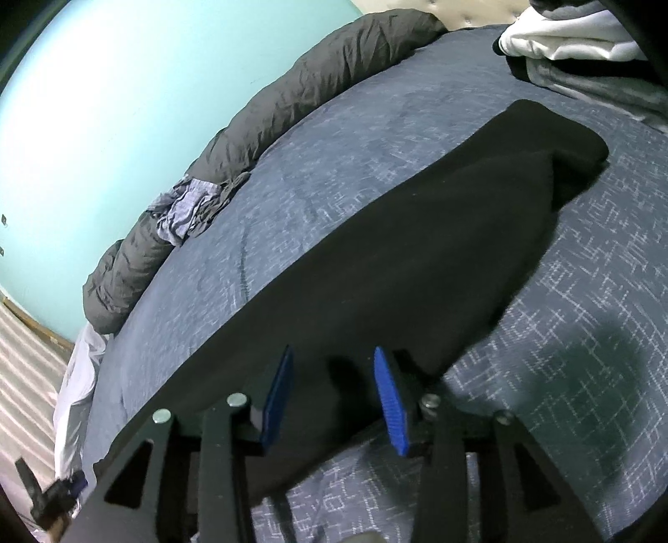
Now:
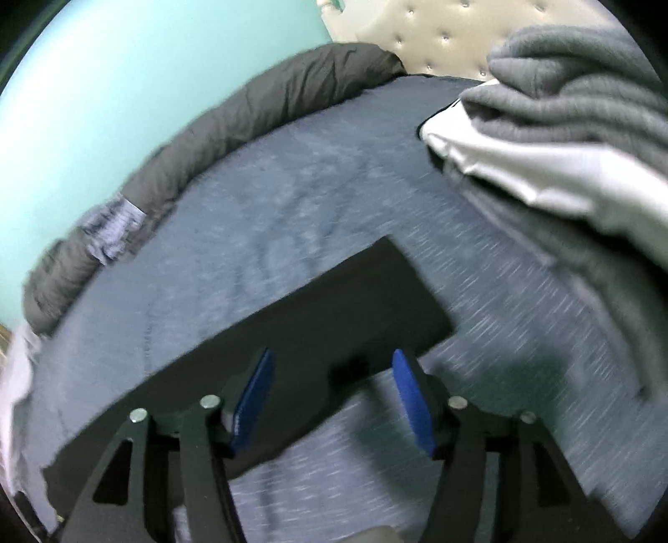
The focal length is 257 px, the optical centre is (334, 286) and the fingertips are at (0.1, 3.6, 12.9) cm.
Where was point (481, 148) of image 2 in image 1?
[560, 28]
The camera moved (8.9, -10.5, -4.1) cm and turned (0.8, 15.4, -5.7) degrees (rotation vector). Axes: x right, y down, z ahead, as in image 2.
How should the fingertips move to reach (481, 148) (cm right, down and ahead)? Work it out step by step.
Same point in image 1: (560, 28)
Lens distortion: too large to triangulate
Depth ≈ 15.8 cm
Right of the camera ≈ 11.8 cm
Down from the camera ≈ -11.0 cm
From the fingertips = (right, down, depth) − fingertips = (11.8, -11.0, 15.8) − (0.1, 3.6, 12.9) = (11.7, -14.6, 2.9) cm
Between the fingers? no
